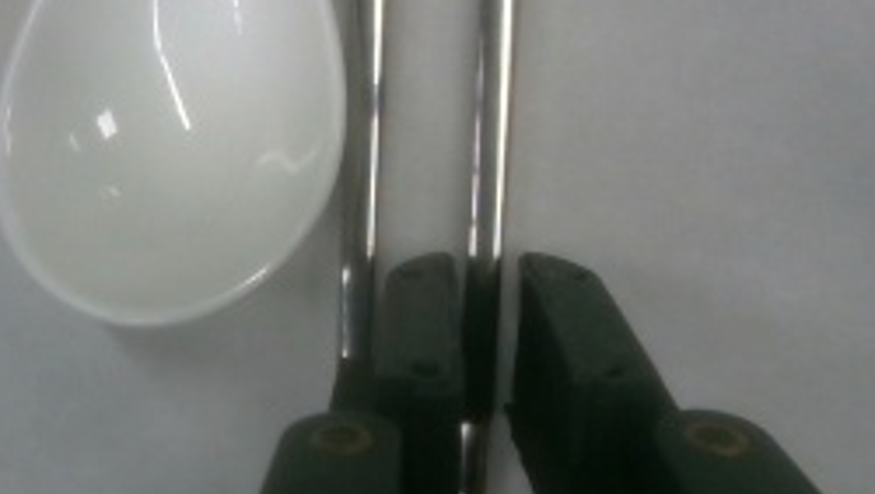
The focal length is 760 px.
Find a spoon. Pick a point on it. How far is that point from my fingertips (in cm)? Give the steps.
Where the fingertips would meet: at (479, 307), depth ≈ 11.2 cm
Spoon: at (169, 99), depth ≈ 9.6 cm
Forward = object depth - fingertip depth = 9.6 - 11.2 = -1.6 cm
Right of the fingertips ≈ -4.0 cm
Down from the fingertips ≈ -2.7 cm
Distance = √(forward² + right² + down²) = √((-1.6)² + (-4.0)² + (-2.7)²) = 5.1 cm
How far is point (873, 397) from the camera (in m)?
0.111
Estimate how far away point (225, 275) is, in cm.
9.0
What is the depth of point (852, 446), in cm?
11.2
